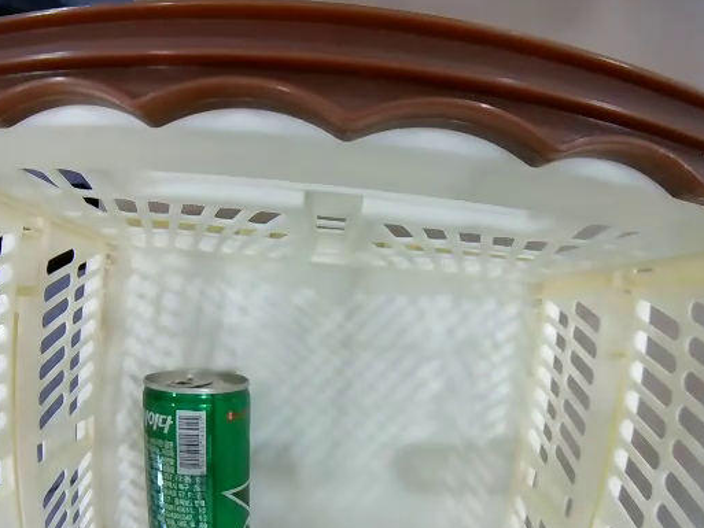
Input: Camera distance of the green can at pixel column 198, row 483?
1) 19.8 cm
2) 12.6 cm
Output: 1
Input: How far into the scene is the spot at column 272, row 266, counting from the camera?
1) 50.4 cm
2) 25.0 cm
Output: 2
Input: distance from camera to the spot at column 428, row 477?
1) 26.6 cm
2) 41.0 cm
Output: 1
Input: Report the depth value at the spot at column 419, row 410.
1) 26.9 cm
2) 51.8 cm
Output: 1
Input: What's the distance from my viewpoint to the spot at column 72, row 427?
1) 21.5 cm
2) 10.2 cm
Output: 1
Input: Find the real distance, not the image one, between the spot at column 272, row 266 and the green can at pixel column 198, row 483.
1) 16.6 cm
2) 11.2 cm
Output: 2
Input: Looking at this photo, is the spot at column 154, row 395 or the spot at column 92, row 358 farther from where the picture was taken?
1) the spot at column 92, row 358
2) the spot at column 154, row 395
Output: 1
